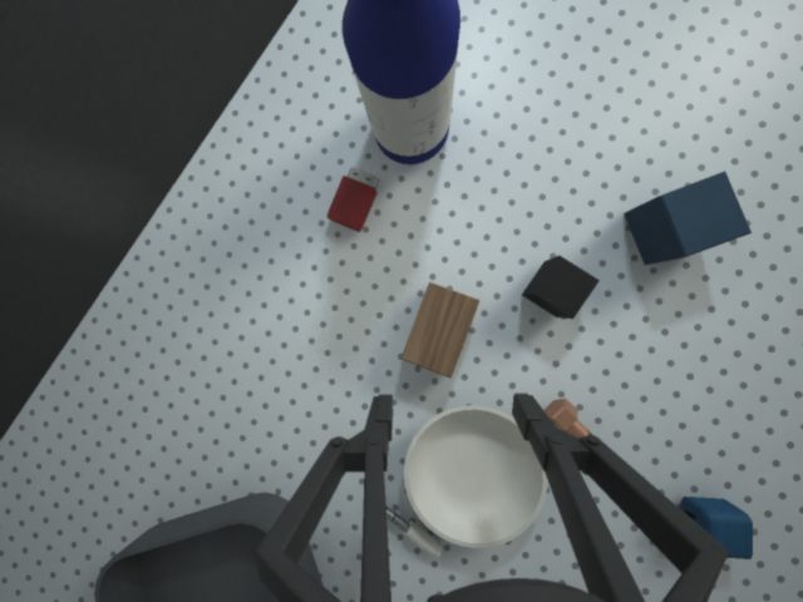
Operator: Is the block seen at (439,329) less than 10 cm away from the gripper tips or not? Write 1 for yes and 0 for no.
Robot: 1
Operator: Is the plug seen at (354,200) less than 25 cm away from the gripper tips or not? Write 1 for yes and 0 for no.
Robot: 1
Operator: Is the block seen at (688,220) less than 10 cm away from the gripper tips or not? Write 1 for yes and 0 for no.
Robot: 0
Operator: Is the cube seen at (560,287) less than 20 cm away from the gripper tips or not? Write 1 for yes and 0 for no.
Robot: 1
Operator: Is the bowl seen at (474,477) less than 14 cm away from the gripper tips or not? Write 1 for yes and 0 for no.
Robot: 1
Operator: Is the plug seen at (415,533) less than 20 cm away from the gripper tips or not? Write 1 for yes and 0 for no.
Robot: 1
